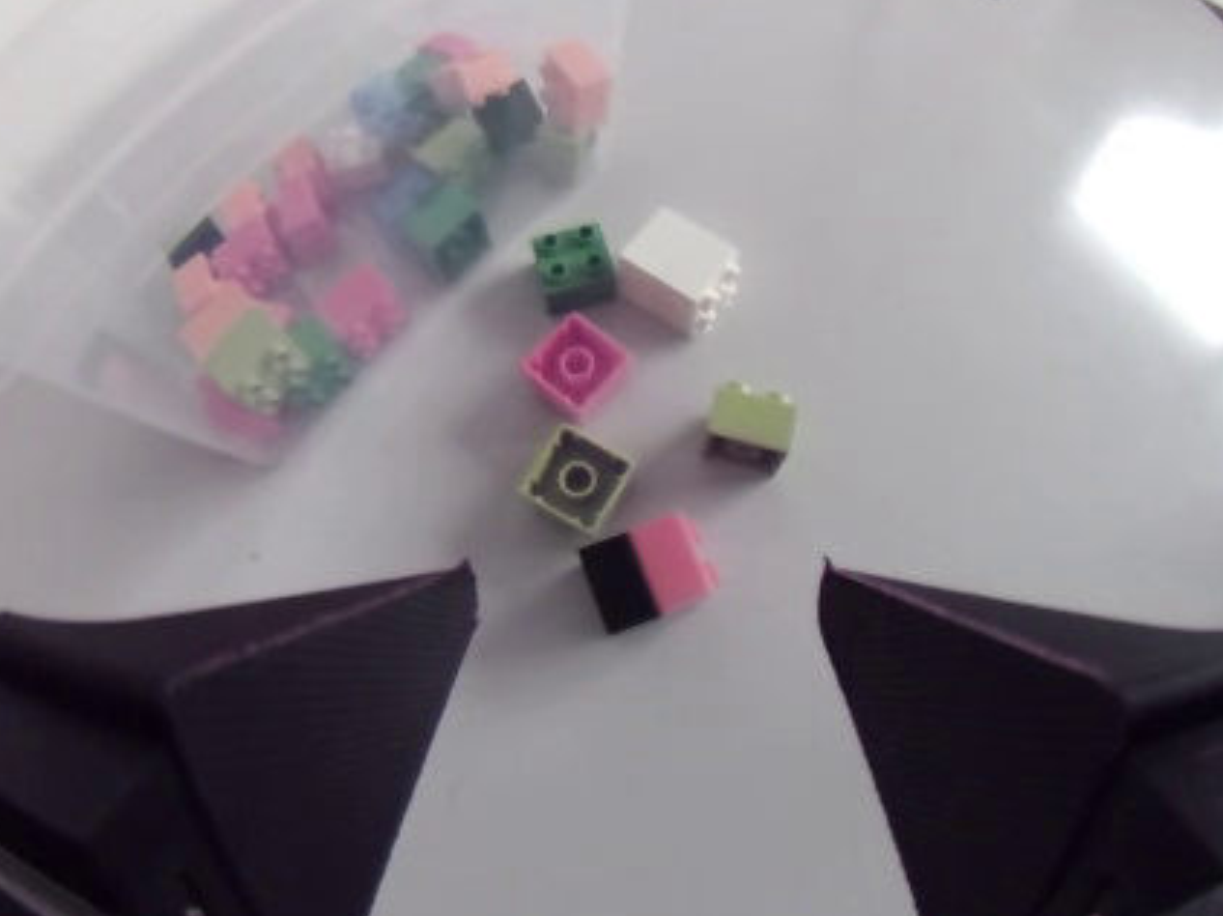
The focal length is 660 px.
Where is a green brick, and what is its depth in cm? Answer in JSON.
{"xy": [572, 259], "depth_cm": 27.6}
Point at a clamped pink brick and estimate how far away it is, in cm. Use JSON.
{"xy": [360, 305], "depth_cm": 24.1}
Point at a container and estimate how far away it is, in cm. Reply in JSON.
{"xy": [140, 82], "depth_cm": 38.7}
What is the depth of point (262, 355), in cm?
20.7
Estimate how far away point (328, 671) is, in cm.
6.2
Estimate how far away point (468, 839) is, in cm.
20.9
